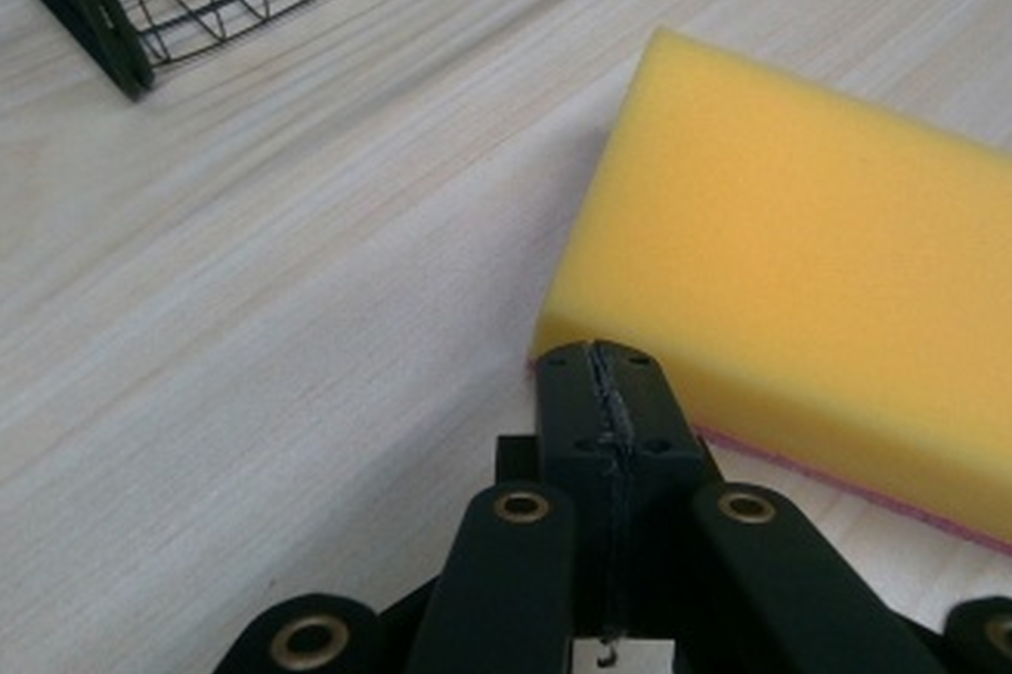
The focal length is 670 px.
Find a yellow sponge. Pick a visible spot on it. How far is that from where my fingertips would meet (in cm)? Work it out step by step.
Where the fingertips would meet: pixel (589, 397), depth ≈ 11.4 cm
Yellow sponge: pixel (895, 298), depth ≈ 12.0 cm
Forward = object depth - fingertip depth = 12.0 - 11.4 = 0.6 cm
Right of the fingertips ≈ 5.6 cm
Down from the fingertips ≈ -1.7 cm
Total distance = √(forward² + right² + down²) = √(0.6² + 5.6² + (-1.7)²) = 5.9 cm
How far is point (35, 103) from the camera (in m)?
0.150
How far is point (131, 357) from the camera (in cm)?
13.1
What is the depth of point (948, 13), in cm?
19.4
